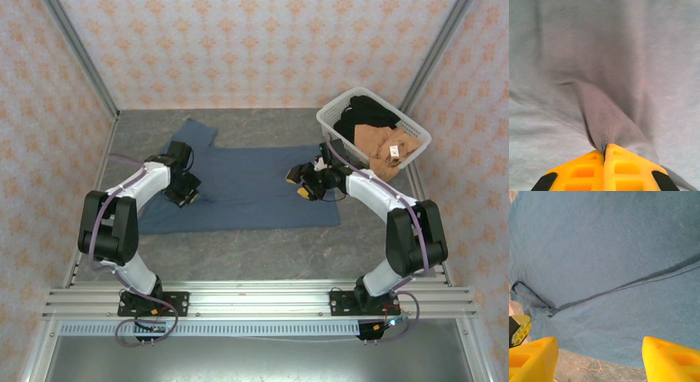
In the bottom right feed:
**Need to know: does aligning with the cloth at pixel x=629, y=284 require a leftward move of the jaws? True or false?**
false

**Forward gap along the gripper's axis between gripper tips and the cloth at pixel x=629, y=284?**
It's 3.9 inches.

